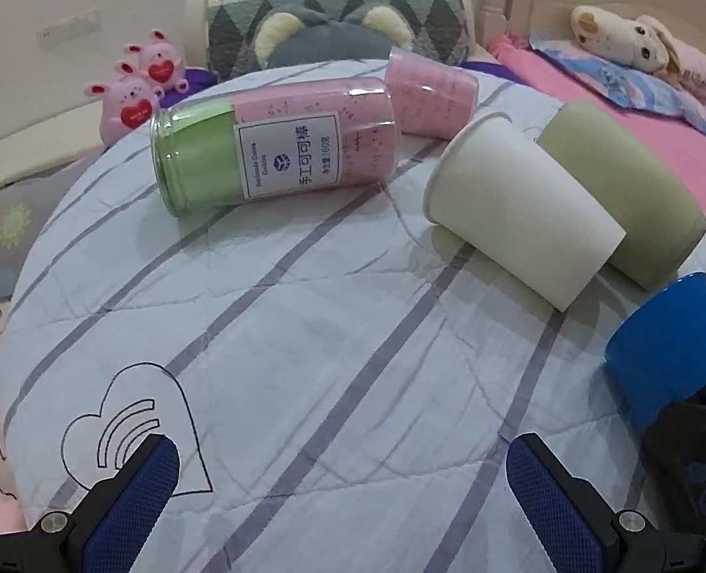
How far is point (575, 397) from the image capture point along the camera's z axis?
0.152 metres

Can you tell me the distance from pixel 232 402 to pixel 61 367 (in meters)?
0.094

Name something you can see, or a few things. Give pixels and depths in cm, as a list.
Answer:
- round striped cushion [323, 389]: 15.3 cm
- white paper cup [521, 211]: 16.4 cm
- green cup [624, 192]: 17.1 cm
- pink cup [430, 95]: 25.4 cm

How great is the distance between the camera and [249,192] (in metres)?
0.210

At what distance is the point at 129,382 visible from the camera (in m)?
0.150

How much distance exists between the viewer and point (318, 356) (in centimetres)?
16.3

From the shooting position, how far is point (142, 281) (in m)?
0.189

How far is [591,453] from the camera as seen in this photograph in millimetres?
134

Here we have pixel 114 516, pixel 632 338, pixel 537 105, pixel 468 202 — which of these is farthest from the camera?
pixel 537 105

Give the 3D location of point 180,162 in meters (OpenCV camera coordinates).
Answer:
(-0.087, -0.066, 0.185)

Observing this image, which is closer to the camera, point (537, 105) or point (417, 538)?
point (417, 538)

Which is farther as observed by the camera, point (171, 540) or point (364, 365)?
point (364, 365)

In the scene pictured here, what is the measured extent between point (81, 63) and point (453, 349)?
4.712 ft

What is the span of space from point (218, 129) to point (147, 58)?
2.392 ft

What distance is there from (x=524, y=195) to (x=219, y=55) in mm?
965

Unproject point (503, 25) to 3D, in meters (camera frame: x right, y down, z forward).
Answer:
(0.471, -0.824, 0.987)

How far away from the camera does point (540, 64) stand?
925 mm

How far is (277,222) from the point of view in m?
0.220
